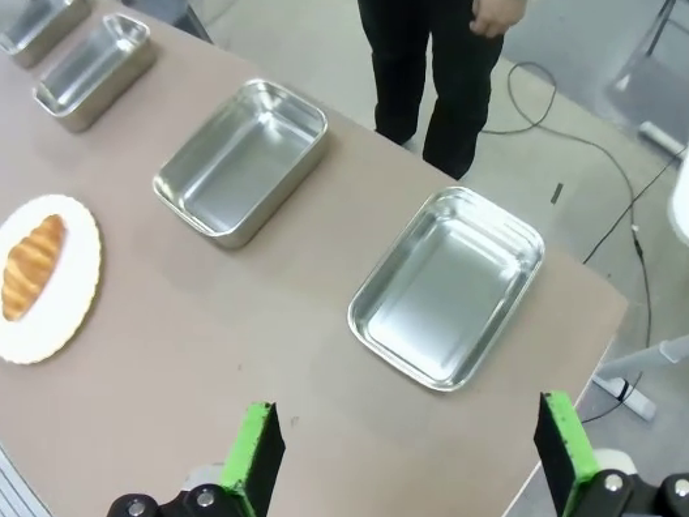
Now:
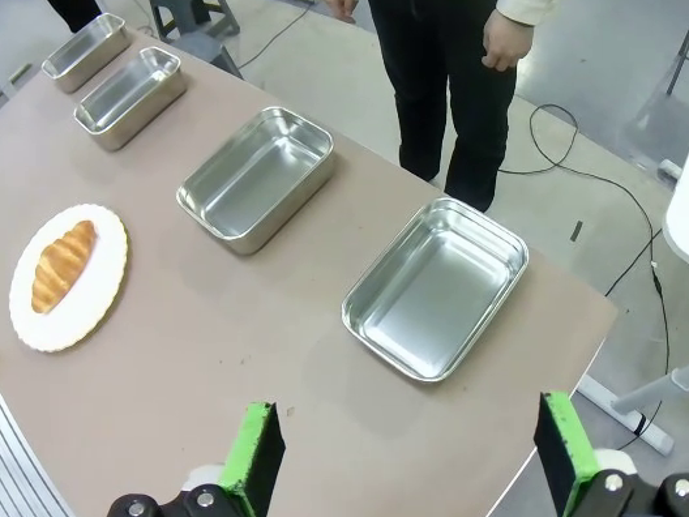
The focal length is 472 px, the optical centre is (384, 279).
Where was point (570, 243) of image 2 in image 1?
[551, 205]
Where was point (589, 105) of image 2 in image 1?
[568, 64]
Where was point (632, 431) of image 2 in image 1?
[615, 397]
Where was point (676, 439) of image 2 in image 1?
[659, 404]
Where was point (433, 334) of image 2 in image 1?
[443, 333]
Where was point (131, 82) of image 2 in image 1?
[94, 54]
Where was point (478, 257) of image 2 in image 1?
[487, 248]
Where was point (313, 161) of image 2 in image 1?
[306, 142]
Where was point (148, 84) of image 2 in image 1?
[113, 55]
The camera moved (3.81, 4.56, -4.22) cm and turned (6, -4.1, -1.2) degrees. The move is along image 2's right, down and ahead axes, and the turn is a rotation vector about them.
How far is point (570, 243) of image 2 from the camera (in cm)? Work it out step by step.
In image 1: (551, 205)
Lens distortion: too large to triangulate
Estimated depth ≈ 153.3 cm
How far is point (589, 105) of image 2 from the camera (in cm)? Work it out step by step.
In image 1: (568, 64)
Lens distortion: too large to triangulate
Estimated depth ≈ 180.8 cm
